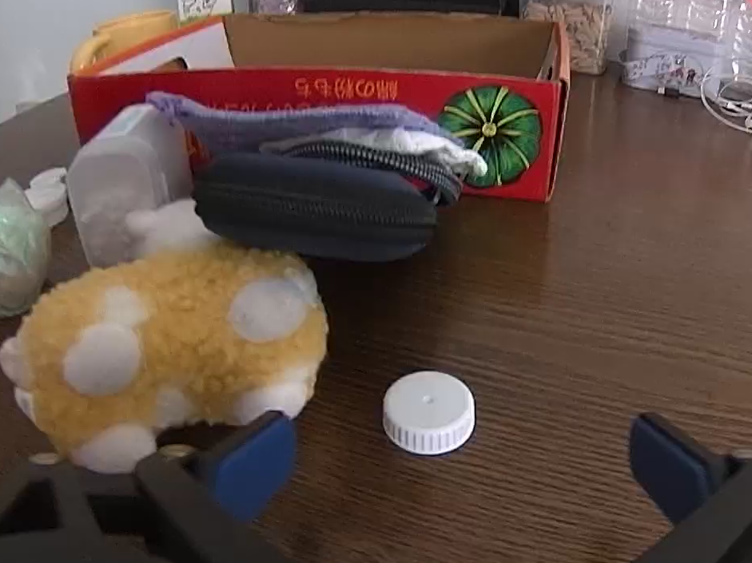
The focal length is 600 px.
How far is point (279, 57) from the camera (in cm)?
52.1
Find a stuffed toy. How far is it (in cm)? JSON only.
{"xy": [208, 328], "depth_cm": 15.4}
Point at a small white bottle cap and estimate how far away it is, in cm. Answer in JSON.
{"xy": [430, 410], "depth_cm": 18.4}
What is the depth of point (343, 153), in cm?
22.9
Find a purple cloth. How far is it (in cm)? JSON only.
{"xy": [225, 129], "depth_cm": 23.8}
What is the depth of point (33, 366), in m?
0.131
